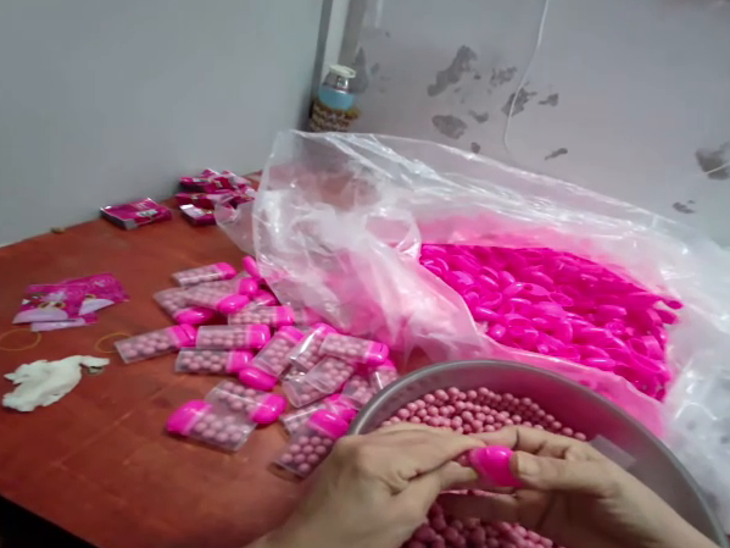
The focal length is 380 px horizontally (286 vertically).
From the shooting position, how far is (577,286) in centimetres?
49.4

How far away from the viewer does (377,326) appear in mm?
416

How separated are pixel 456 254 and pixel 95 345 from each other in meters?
0.442

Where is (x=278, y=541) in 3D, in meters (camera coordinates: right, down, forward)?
(-0.043, 0.174, 0.169)

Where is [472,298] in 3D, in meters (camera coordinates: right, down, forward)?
(0.130, 0.039, 0.445)

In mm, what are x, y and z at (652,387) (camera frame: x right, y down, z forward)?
(351, 182, 415)

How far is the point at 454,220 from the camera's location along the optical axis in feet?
1.980

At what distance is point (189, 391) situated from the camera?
375mm

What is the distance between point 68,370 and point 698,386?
25.89 inches

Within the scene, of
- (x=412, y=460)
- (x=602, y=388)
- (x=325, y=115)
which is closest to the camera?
(x=412, y=460)

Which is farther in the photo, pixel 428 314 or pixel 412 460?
pixel 428 314

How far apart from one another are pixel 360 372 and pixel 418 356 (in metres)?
0.069

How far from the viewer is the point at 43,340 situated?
1.296ft

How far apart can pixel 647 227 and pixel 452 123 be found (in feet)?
1.645

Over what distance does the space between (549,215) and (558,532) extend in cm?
43.9

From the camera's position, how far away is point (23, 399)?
0.330m

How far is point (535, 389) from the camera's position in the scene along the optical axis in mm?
363

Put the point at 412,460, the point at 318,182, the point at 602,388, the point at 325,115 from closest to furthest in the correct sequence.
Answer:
the point at 412,460 < the point at 602,388 < the point at 318,182 < the point at 325,115

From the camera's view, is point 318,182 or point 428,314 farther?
point 318,182

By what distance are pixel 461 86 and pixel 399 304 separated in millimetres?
641

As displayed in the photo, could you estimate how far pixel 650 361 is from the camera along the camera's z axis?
0.409 metres

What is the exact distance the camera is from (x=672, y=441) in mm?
333
